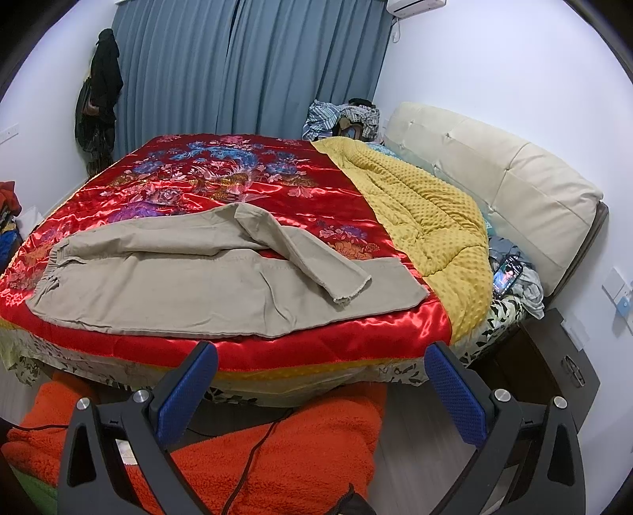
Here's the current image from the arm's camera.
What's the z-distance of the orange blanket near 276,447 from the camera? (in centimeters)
25cm
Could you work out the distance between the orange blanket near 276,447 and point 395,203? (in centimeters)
91cm
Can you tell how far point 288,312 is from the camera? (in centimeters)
40cm
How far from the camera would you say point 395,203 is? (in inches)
36in
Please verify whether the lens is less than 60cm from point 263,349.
yes
